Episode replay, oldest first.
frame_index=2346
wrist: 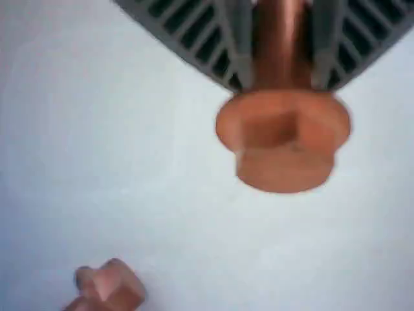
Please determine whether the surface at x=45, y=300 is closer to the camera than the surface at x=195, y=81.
No.
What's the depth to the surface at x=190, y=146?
Roughly 185 mm from the viewpoint.
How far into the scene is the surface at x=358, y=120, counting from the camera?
I'd estimate 178 mm.
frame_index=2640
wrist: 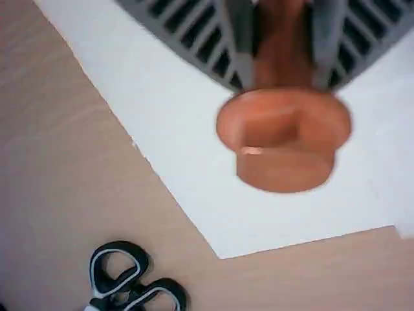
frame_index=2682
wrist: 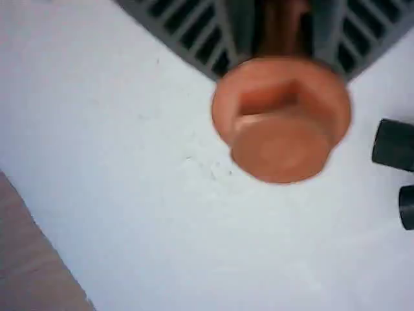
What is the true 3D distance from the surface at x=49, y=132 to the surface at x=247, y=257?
~186 mm
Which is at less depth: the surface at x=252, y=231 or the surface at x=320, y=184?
The nearer one is the surface at x=252, y=231.
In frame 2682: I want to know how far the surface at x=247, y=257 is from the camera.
I'd estimate 247 mm.
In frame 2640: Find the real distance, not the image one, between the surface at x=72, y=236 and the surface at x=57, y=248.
Approximately 16 mm.
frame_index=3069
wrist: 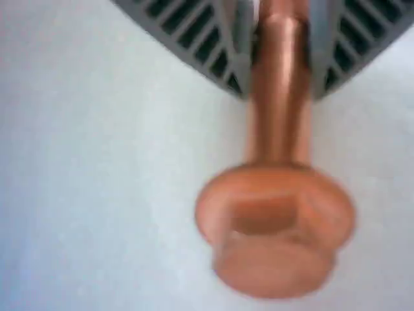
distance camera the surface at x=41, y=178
Its depth is about 130 mm.
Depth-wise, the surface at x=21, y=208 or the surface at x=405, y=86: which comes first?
The surface at x=405, y=86.
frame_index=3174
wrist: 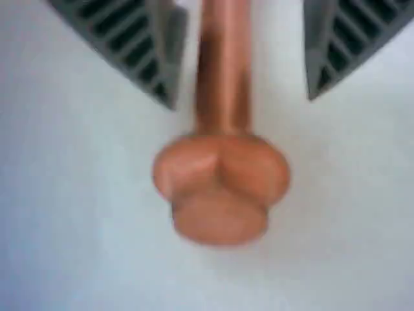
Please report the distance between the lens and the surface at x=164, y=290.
That's 187 mm.
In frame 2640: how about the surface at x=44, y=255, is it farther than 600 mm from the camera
No.
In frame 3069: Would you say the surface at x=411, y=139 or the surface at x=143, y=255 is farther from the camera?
The surface at x=143, y=255 is the farther one.
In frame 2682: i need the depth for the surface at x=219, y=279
The surface at x=219, y=279 sits about 233 mm away.
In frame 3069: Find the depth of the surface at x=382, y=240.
I'd estimate 141 mm.
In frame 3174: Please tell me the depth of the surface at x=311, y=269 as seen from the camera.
That's 168 mm.
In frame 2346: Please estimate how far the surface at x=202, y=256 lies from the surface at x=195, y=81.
Roughly 122 mm in a straight line.
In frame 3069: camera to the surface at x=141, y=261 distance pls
The surface at x=141, y=261 sits about 171 mm away.
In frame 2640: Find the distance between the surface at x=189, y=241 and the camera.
I'd estimate 248 mm.
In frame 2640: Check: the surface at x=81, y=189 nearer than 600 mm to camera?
Yes.
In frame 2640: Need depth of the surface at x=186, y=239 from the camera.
The depth is 248 mm.
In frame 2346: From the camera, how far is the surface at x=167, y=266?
Somewhere near 214 mm.
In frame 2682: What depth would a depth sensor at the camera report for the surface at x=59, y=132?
The surface at x=59, y=132 sits about 227 mm away.
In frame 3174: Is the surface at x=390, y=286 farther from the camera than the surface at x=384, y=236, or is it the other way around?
The surface at x=390, y=286 is the farther one.
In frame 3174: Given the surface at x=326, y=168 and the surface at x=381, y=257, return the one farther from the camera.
I'd go with the surface at x=381, y=257.
